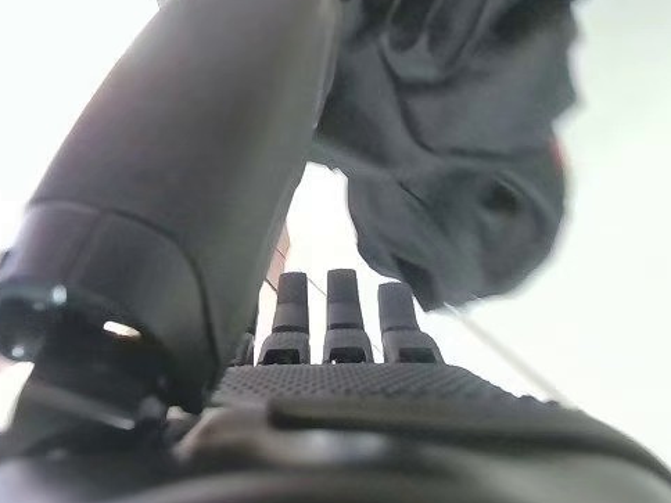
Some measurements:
If I'm looking through this camera, how far away is the point at (383, 61)?
about 31.6 centimeters
What's the z-distance of the point at (358, 17) from the camera?
about 33.2 centimeters
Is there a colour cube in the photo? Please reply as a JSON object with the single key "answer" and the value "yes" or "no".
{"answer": "no"}
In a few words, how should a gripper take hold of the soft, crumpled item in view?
Pinch a fold gently.
How far from the camera would you say the black cloth near (466, 160) is?
about 29.3 centimeters
Assess if the point at (571, 17) is at a larger distance from the camera than the point at (497, 272).
no
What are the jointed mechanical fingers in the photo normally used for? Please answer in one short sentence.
They are normally used for grasping and holding objects.
